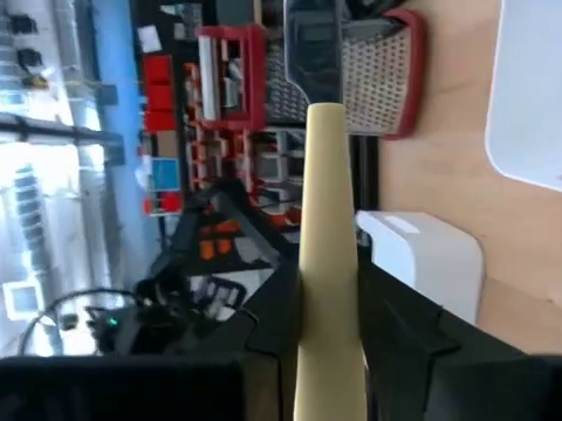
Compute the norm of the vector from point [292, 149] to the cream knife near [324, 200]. approx 7.1 feet
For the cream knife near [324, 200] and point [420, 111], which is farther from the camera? That would be point [420, 111].
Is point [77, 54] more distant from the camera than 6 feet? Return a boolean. true
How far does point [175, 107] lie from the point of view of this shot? Depth: 6.8 feet.
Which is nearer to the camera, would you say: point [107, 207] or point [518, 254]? Should be point [518, 254].
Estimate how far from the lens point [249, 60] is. 1.4 feet.
